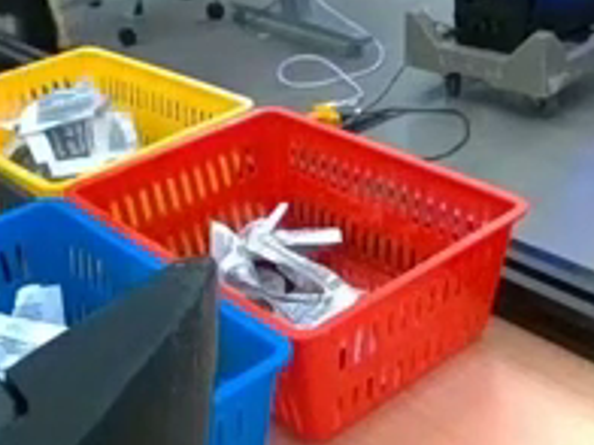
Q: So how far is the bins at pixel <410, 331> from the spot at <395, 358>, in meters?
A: Roughly 0.011 m.
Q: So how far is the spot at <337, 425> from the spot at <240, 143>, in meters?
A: Roughly 0.164 m.
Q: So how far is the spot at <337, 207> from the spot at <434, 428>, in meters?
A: Roughly 0.128 m.
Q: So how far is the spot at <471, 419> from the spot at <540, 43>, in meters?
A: Roughly 2.466 m.
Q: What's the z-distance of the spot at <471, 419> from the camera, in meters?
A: Roughly 0.339 m.
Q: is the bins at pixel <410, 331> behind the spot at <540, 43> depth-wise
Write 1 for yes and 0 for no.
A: 0
